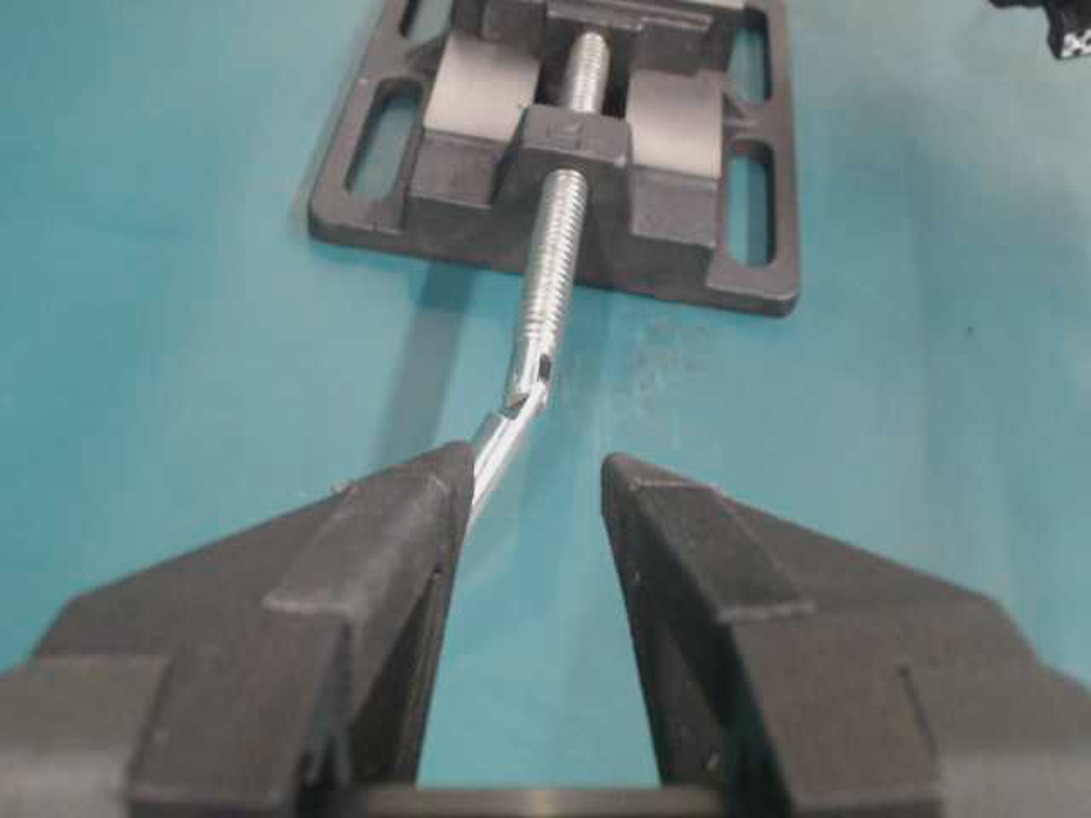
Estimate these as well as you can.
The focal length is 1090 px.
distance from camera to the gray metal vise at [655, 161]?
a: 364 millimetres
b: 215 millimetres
a
